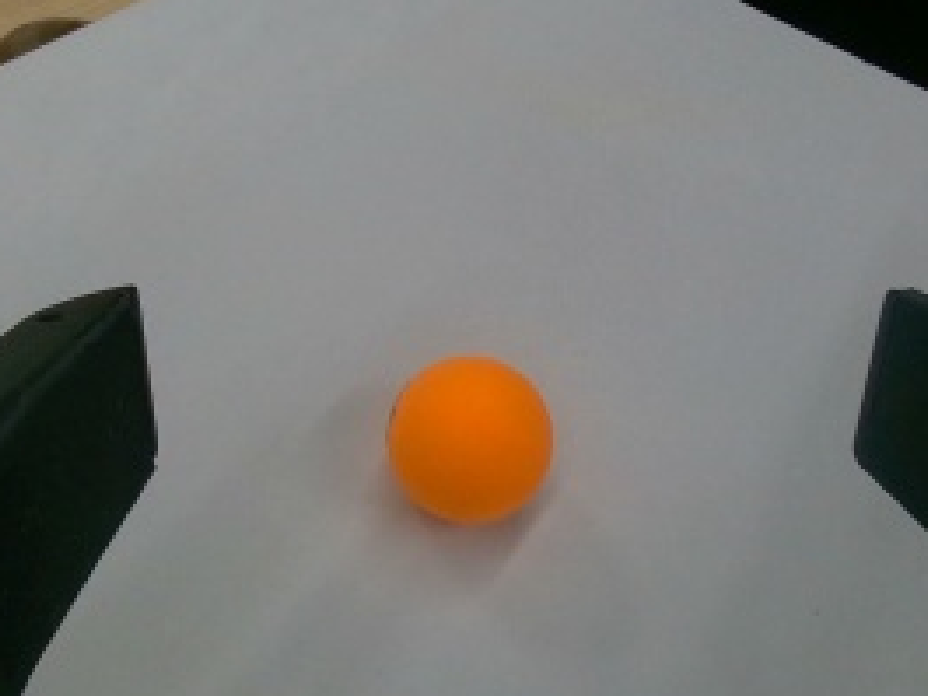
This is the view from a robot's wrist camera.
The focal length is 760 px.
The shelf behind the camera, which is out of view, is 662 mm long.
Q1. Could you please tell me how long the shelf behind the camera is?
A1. The shelf behind the camera is 662 mm long.

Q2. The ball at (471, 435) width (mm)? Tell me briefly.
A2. For the ball at (471, 435), the width is 39 millimeters.

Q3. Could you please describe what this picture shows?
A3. An orange ball rests on a plain, pale grey surface between two dark gripper fingers.

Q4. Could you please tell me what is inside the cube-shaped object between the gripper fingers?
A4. It's not a cube; it's a ball.

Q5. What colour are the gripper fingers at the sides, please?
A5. Very dark, almost black.

